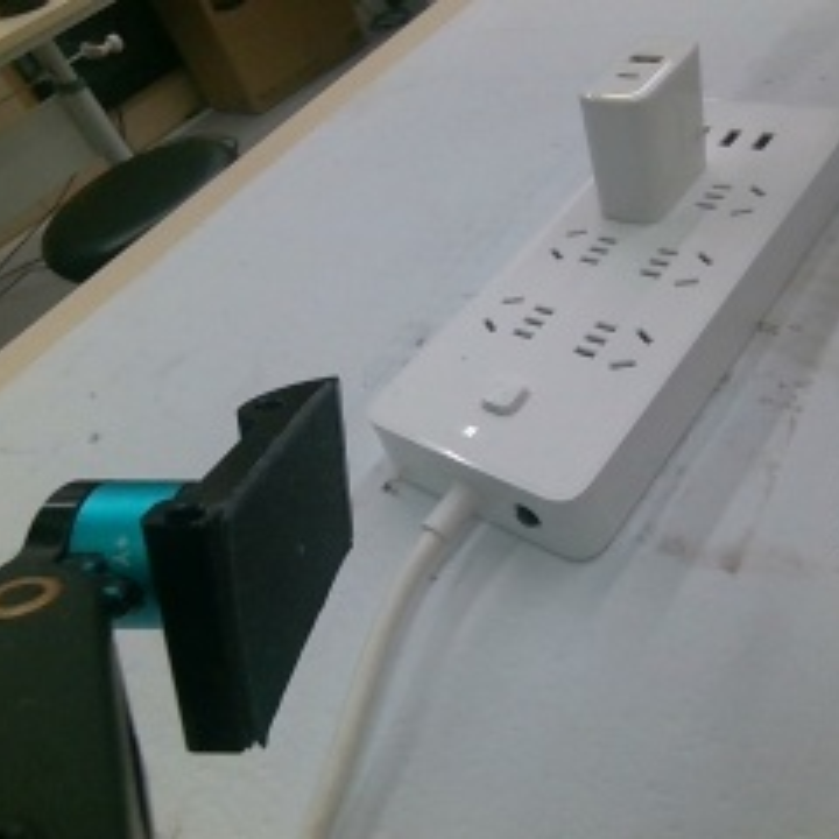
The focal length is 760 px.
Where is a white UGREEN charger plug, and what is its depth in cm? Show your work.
Location: (641, 103)
Edge pixels: (639, 52), (648, 223)
Size in pixels = √((648 − 639)² + (223 − 52)²) = 171 px
True size ≈ 5.9 cm
Depth = focal length × true size / size in pixels = 760 × 5.9 / 171 = 26.2 cm
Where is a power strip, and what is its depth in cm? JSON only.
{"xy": [540, 410], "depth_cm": 23.0}
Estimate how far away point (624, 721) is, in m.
0.191
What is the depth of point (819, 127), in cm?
29.9
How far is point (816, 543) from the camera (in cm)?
21.1
